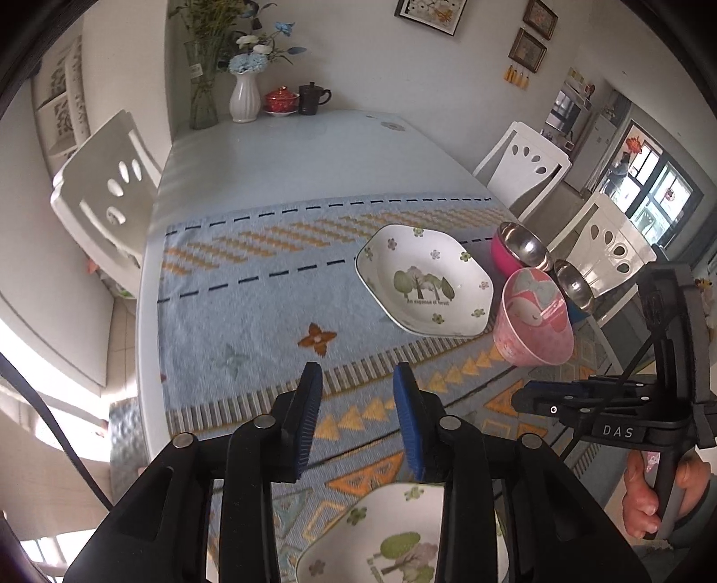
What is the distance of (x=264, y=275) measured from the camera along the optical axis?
0.339 metres

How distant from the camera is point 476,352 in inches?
13.05

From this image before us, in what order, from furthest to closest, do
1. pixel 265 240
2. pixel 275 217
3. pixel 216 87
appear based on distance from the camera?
pixel 216 87 > pixel 275 217 > pixel 265 240

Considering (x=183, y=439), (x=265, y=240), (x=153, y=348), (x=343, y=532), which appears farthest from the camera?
(x=265, y=240)

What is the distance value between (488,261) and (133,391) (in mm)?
1279

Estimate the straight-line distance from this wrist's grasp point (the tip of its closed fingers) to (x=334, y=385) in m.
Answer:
0.156

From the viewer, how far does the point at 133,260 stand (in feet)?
1.147

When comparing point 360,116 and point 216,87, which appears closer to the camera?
point 216,87

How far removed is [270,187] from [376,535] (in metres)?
0.526

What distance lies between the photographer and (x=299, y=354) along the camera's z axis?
288 millimetres

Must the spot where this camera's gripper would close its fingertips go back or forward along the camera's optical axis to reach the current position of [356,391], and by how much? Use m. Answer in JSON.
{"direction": "forward", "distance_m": 0.145}

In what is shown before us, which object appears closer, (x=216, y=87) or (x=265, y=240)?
(x=265, y=240)

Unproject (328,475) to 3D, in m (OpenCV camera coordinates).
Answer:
(-0.025, 0.165, 0.219)

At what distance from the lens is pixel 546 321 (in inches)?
13.60

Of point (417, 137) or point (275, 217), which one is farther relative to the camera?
point (417, 137)

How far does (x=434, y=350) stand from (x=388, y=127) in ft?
2.588

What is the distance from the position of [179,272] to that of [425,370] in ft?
1.106

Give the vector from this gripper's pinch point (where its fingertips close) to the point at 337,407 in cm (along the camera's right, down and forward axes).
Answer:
(-1.8, 7.4, 13.1)

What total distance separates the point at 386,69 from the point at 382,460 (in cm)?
111.4

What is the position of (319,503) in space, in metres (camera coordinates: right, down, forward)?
(-0.033, 0.188, 0.201)

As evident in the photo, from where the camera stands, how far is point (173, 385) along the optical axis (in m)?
0.233

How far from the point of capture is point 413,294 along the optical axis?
0.358m

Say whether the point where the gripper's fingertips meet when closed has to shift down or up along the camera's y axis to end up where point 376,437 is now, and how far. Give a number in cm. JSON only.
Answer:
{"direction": "down", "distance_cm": 10.3}

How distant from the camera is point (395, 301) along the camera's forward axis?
0.346 meters

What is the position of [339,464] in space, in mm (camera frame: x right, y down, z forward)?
(-15, 156, 228)

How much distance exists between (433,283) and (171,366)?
35.0cm

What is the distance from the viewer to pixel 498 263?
417 mm
